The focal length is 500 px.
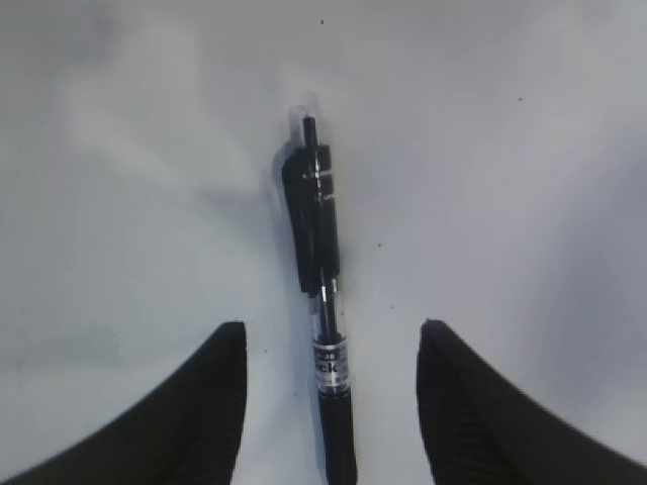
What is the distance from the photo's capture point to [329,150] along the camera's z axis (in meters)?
0.155

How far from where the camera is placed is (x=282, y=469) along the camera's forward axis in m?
0.188

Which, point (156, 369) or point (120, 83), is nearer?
point (120, 83)

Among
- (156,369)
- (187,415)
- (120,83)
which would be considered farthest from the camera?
(156,369)

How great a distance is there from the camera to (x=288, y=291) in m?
0.172

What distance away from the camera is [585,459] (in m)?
0.066

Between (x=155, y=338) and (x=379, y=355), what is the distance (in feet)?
0.260

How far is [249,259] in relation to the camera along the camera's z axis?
0.553ft

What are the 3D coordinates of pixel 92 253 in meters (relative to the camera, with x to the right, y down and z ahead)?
(-0.077, 0.009, 0.166)

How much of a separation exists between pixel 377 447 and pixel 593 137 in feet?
0.436

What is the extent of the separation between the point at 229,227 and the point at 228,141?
1.12 inches

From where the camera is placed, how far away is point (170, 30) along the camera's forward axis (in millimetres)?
152

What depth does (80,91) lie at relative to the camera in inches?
6.08

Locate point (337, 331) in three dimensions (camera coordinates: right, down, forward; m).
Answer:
(0.004, 0.036, 0.168)

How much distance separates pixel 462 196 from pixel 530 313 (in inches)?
1.97

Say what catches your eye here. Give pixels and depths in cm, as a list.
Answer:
- pen [320, 304]: 16.5 cm

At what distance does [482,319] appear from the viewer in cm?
17.7
